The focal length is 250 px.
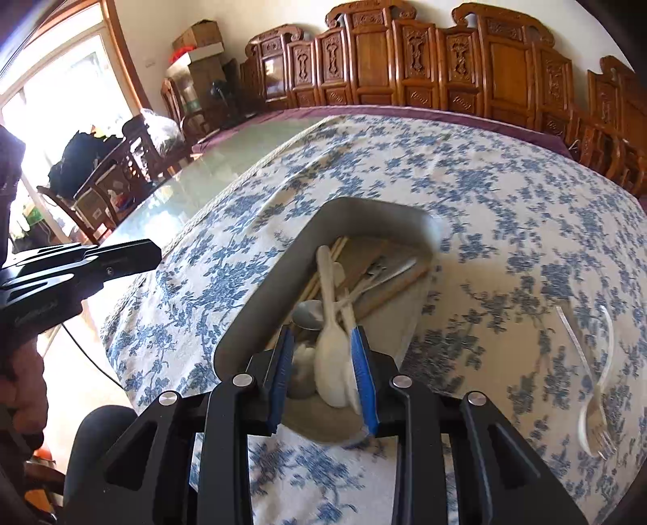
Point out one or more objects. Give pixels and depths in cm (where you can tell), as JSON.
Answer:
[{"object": "cream spoon", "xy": [332, 364], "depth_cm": 17.7}, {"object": "grey metal tray", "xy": [259, 311], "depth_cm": 20.1}, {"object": "clear plastic fork", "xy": [599, 408]}]

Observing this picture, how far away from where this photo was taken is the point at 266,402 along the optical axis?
0.072m

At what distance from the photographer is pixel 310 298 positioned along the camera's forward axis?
0.780 ft

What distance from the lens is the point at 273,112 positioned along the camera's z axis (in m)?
1.432

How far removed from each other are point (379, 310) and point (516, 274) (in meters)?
0.159

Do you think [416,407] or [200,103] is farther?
[200,103]

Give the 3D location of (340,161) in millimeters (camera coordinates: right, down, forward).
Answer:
(34, -207, 431)

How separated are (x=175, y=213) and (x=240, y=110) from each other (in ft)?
4.978

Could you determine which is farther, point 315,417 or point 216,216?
point 216,216

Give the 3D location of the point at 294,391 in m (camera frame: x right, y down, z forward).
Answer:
(-0.022, 0.096, 0.185)

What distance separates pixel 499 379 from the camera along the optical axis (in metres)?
0.152

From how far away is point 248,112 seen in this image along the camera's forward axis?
1558 mm

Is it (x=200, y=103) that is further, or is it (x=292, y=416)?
(x=200, y=103)

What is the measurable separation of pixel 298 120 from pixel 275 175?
393 millimetres

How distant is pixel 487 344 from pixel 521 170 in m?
0.369

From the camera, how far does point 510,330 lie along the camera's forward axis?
0.174 m

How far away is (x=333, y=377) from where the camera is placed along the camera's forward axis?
17.3 centimetres

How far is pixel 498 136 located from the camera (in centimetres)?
42.1
